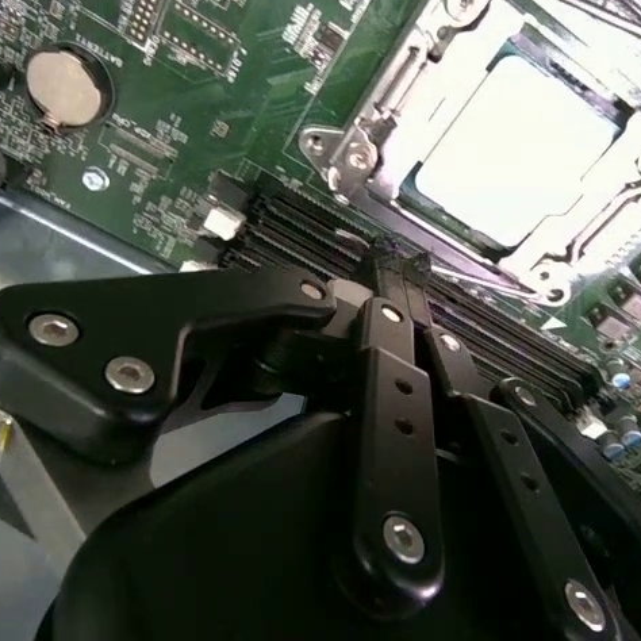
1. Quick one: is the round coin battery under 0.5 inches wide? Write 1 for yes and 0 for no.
0
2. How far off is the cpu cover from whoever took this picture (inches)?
5.5
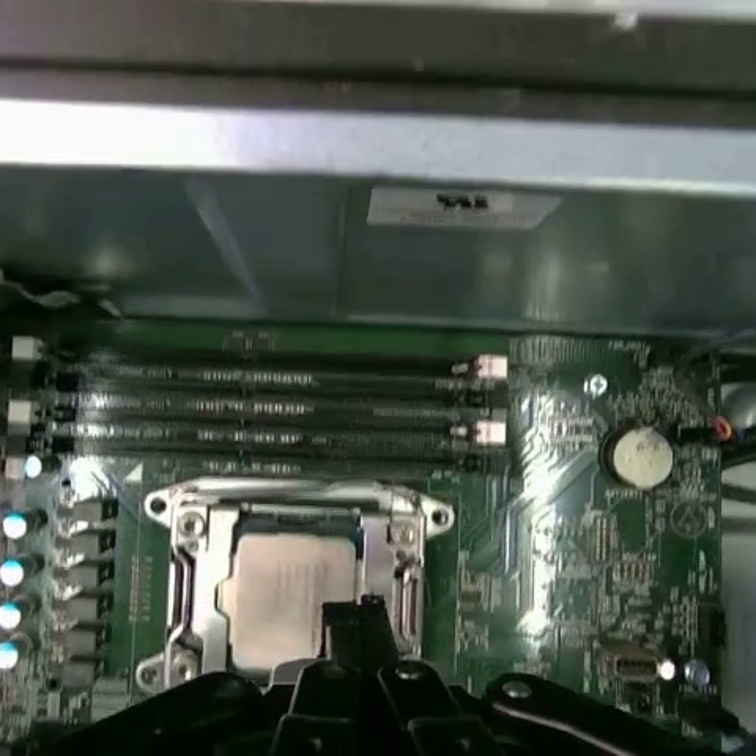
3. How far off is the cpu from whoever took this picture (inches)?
7.9
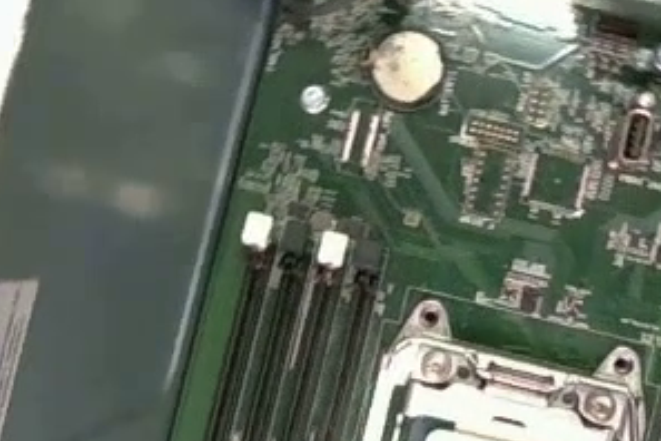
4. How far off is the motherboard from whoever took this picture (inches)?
9.9
